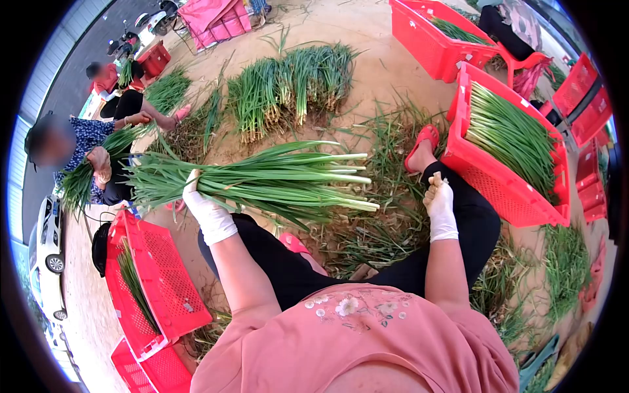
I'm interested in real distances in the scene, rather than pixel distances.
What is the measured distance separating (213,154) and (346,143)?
63.9cm

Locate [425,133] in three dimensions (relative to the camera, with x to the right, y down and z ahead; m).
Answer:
(0.431, -0.241, 0.678)

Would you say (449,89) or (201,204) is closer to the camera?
(201,204)

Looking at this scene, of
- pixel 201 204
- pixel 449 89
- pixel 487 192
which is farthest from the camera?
pixel 449 89

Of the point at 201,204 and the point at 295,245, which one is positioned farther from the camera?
the point at 295,245

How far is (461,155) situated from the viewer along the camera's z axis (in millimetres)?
454

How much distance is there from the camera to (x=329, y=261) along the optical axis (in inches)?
26.94

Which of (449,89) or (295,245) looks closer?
(295,245)

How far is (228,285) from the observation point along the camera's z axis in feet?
1.029

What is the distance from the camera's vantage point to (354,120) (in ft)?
2.689

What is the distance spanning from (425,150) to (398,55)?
71.3cm

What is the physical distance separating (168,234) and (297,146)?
0.852 meters

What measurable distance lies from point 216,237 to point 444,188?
0.484 metres

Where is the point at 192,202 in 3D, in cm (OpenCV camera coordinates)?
(-21.5, 1.3, 30.7)

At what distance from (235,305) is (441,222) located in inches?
17.49

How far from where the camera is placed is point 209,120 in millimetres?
940

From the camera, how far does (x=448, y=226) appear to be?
1.162 feet

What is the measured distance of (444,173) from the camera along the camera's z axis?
0.575 m

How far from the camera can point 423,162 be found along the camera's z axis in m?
0.617

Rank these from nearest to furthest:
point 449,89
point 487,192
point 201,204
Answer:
point 201,204 → point 487,192 → point 449,89

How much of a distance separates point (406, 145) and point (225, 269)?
29.48 inches

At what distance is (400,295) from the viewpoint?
0.263 meters

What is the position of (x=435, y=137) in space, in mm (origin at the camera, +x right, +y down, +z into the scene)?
(491, -237, 695)
